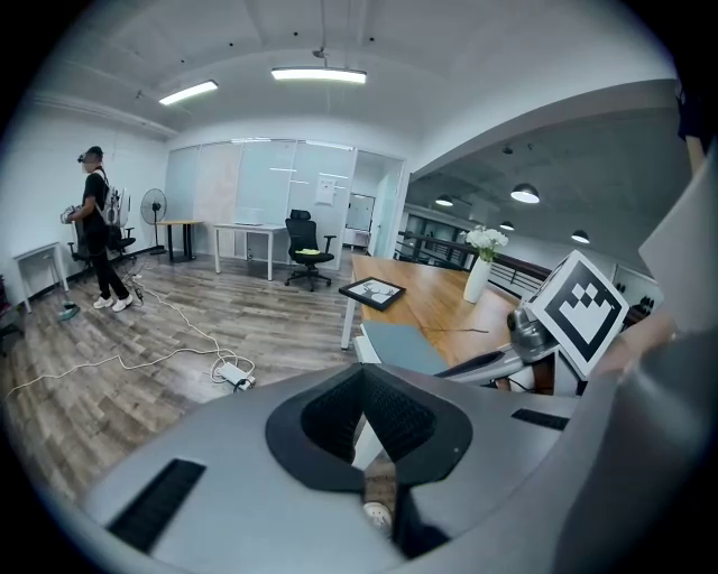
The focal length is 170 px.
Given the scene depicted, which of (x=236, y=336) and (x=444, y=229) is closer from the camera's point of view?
(x=236, y=336)

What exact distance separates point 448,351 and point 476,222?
558.9cm

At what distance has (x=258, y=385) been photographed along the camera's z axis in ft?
2.854

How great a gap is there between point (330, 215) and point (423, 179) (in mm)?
3291

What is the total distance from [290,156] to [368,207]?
2.279 metres

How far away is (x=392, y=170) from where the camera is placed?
3.296 m

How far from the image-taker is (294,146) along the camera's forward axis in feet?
8.169

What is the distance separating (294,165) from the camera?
261.0cm

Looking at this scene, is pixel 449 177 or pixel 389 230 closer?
pixel 389 230

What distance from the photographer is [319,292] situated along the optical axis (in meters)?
2.244

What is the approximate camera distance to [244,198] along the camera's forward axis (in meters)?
2.638

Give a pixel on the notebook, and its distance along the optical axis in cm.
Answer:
(406,342), 33.2 cm

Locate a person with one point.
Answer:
(98, 224)

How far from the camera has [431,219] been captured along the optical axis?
481.2 cm

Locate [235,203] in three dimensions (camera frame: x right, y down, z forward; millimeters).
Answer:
(-2367, -1521, 2629)

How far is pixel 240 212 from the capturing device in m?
2.156

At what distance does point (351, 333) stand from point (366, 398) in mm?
1434

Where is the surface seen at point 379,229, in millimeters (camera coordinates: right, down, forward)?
(488, -1319, 4010)

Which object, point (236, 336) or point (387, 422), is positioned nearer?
point (387, 422)
